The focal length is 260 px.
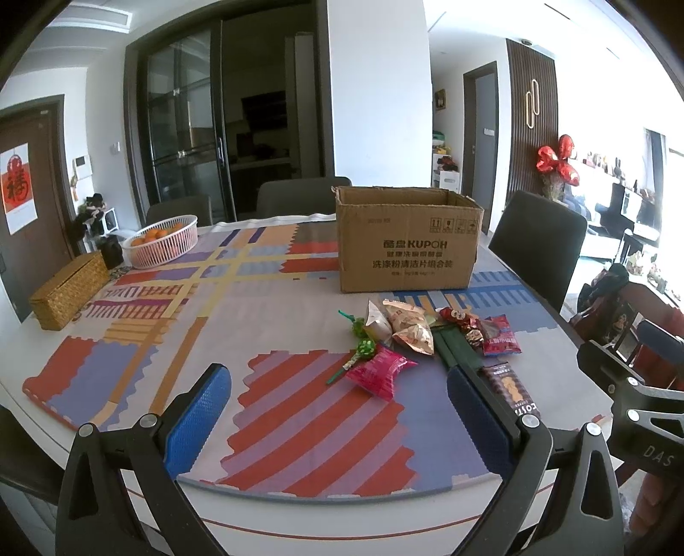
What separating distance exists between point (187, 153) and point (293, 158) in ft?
2.619

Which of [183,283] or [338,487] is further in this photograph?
[183,283]

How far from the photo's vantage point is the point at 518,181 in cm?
205.3

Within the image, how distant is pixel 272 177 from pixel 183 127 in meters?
1.669

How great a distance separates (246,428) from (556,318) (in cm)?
50.0

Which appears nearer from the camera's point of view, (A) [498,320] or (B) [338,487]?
(B) [338,487]

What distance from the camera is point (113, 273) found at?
0.590 m

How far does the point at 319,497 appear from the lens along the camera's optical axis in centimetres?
17.2

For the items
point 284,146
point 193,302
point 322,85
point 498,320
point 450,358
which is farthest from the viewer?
point 284,146

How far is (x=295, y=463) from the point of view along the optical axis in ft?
0.662

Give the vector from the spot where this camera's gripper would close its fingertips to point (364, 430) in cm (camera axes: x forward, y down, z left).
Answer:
(10.1, 10.2, -2.5)

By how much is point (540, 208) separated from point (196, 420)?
1.026 m

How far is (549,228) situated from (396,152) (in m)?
1.036

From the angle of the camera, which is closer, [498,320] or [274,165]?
[498,320]

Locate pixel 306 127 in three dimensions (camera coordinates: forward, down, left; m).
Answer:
(1.459, -1.061, 0.209)

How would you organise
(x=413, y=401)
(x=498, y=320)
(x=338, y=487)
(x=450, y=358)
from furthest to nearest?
(x=498, y=320)
(x=450, y=358)
(x=413, y=401)
(x=338, y=487)

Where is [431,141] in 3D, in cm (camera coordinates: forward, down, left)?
(134.8, -91.0, -56.3)

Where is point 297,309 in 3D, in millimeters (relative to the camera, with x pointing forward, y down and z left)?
(410, 28, 65)

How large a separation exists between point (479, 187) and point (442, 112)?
4.922ft

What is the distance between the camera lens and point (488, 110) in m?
2.396

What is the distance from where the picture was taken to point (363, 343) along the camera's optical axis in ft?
1.010

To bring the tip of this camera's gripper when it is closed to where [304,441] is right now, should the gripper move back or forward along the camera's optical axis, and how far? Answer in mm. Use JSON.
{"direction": "forward", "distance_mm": 92}

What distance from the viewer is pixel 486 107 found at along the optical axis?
2.416m

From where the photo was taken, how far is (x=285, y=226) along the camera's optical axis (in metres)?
0.769

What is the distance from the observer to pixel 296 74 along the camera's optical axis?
1.272 meters

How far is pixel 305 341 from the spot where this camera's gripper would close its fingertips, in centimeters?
22.4

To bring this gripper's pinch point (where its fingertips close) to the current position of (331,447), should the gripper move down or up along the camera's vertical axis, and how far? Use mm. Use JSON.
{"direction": "down", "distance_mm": 113}
